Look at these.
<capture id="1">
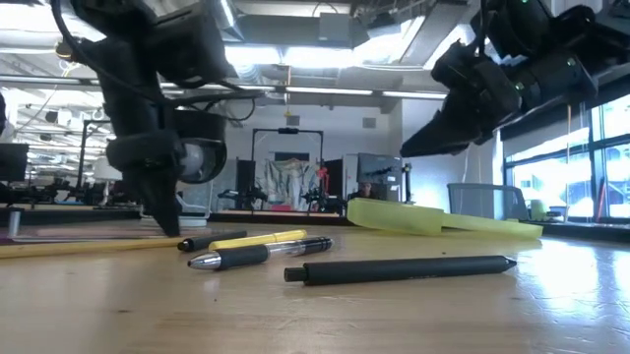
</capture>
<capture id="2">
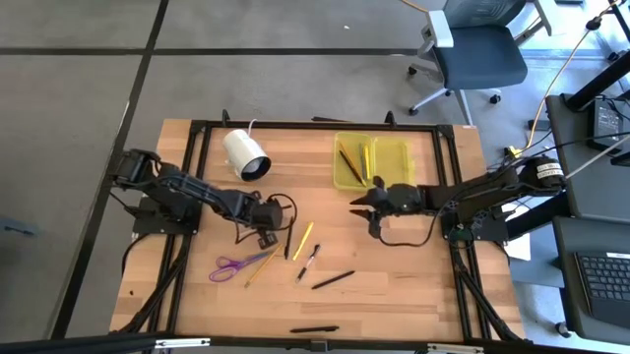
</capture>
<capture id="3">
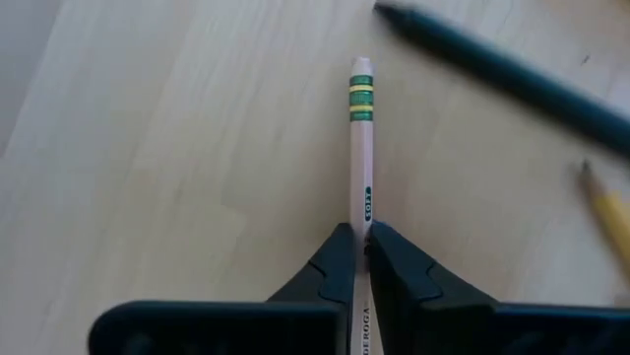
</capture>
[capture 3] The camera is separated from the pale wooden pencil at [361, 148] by 10 centimetres.
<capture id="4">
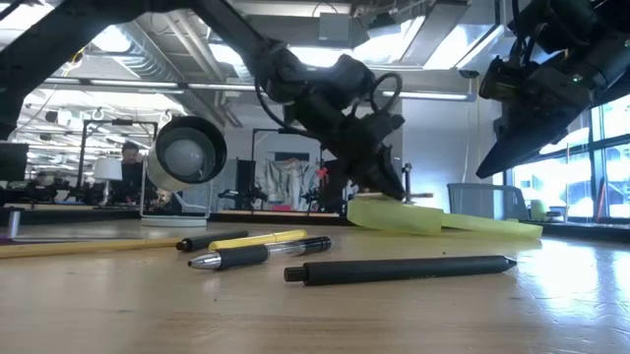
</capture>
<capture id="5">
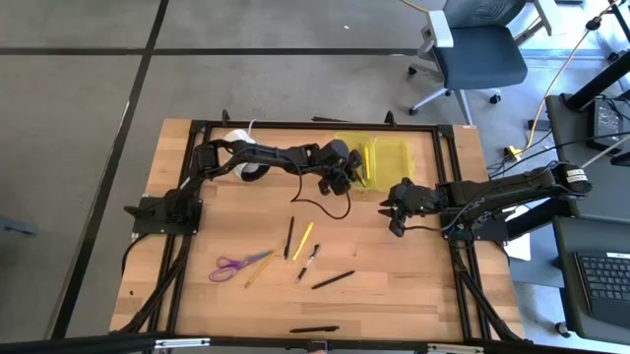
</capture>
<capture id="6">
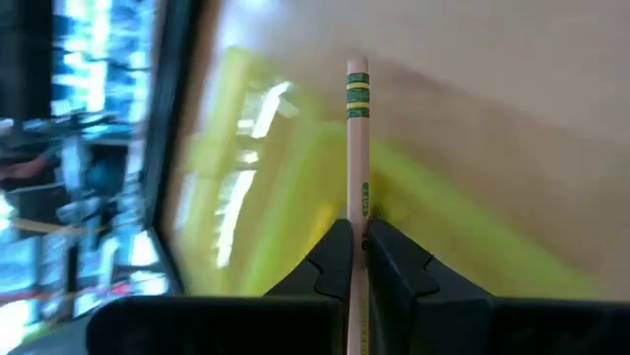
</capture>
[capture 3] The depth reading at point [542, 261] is 11 centimetres.
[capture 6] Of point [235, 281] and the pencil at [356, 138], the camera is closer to the pencil at [356, 138].
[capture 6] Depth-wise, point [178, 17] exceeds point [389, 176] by 16 centimetres.
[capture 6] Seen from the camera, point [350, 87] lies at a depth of 10 centimetres.
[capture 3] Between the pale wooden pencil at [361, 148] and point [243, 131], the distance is 4 centimetres.
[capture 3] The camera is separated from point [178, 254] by 11 centimetres.
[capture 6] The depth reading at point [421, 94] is 15 centimetres.
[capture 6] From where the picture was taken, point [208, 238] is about 31 centimetres away.
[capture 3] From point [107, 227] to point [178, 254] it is 3 centimetres.
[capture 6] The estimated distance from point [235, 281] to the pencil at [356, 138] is 21 centimetres.
